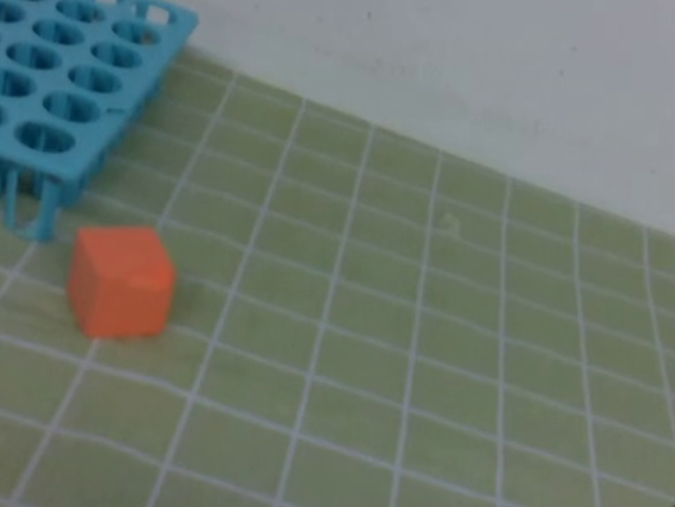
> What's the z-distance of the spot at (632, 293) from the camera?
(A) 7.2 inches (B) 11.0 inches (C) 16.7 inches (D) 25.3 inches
D
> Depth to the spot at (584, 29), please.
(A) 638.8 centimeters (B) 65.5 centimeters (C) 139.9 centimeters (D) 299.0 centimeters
B
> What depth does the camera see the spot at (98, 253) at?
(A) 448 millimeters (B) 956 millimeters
A
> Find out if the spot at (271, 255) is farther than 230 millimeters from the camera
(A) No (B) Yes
B
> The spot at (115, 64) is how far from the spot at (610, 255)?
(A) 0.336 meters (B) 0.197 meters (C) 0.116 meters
A
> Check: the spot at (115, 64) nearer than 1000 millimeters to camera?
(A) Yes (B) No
A
